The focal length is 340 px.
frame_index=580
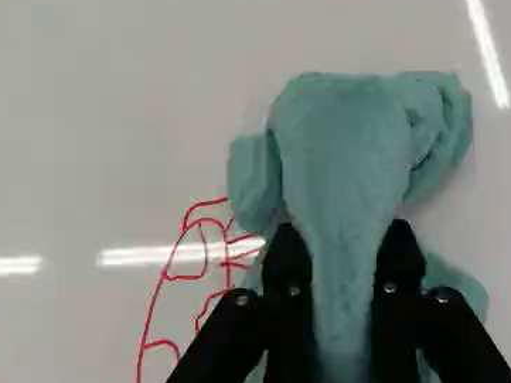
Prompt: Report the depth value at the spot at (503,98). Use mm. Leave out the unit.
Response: 204

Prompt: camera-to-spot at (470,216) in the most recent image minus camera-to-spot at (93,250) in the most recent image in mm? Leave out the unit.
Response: -65

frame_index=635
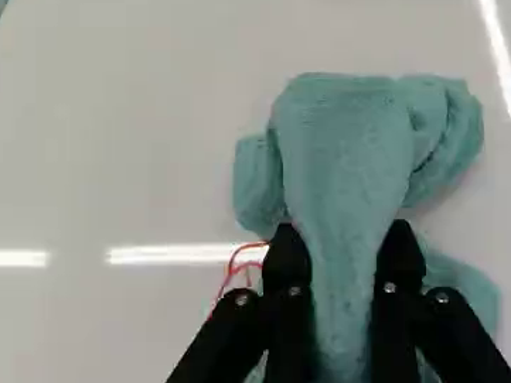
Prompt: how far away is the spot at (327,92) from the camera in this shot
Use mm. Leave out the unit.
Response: 150

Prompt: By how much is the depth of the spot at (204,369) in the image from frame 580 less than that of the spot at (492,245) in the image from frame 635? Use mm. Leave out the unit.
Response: 67

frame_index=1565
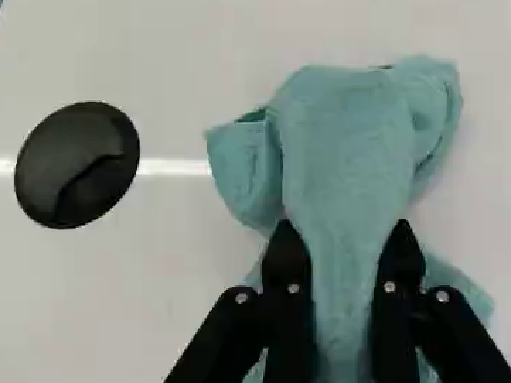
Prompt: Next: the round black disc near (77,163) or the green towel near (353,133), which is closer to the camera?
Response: green towel

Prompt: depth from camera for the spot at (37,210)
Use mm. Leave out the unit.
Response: 266

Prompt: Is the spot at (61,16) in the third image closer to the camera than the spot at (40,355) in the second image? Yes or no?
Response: no

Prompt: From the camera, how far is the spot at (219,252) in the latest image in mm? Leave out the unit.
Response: 225

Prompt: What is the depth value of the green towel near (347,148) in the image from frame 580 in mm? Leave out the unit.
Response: 147

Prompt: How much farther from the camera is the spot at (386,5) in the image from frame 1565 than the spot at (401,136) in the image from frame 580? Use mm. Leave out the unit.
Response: 71

